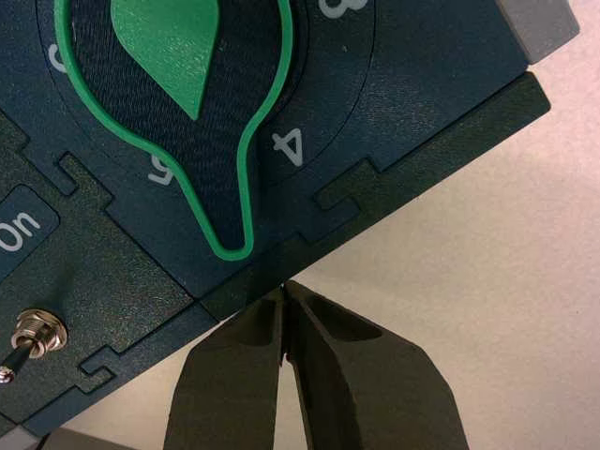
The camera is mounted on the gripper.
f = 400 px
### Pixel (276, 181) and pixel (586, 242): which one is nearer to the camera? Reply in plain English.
Pixel (276, 181) is closest.

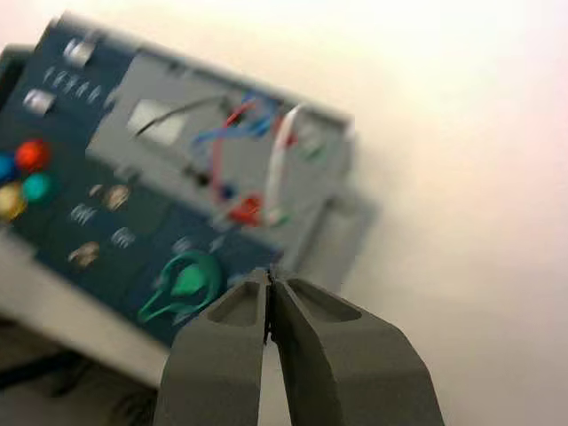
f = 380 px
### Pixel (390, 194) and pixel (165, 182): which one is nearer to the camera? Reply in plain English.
Pixel (165, 182) is closest.

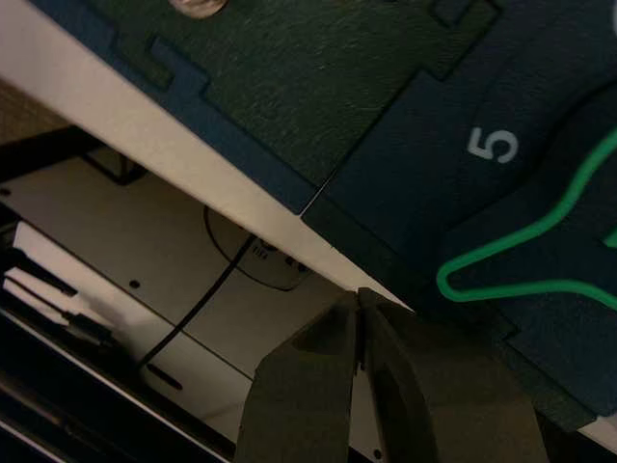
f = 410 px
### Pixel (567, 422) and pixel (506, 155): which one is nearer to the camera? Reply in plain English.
Pixel (506, 155) is closest.

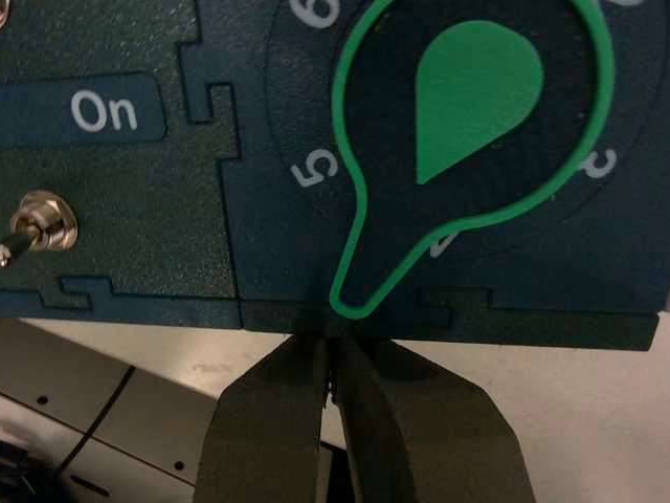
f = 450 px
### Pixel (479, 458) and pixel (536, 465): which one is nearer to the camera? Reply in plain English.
Pixel (479, 458) is closest.

